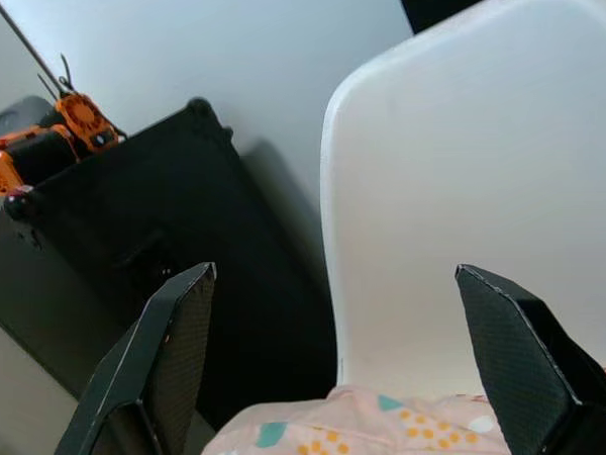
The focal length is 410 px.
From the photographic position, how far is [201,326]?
0.315ft

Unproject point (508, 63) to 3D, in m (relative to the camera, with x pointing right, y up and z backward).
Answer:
(0.167, 0.133, -0.329)

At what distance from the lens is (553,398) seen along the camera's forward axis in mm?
70

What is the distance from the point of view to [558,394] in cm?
6.9

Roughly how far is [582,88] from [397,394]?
0.326m

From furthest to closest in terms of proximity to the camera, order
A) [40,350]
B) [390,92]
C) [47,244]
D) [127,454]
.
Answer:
1. [40,350]
2. [47,244]
3. [390,92]
4. [127,454]

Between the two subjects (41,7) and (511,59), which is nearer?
(511,59)

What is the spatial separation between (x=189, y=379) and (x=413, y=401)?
1.076 ft

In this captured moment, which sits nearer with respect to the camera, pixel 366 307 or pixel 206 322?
pixel 206 322

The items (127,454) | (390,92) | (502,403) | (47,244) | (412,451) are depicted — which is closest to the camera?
(127,454)

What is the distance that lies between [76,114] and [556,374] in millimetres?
625

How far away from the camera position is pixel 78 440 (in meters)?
0.061

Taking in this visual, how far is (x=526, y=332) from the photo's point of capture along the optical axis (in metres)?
0.079

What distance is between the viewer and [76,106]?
560mm

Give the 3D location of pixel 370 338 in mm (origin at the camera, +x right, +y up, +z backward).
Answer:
(72, -118, -439)

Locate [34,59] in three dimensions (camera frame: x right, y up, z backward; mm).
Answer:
(-554, 348, -842)

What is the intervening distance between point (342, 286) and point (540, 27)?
290 millimetres

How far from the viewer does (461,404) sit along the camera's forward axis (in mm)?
349

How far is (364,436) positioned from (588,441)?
29.5 centimetres

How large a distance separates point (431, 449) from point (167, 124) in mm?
542

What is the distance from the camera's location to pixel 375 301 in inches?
16.84

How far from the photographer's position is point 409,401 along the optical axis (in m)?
0.364
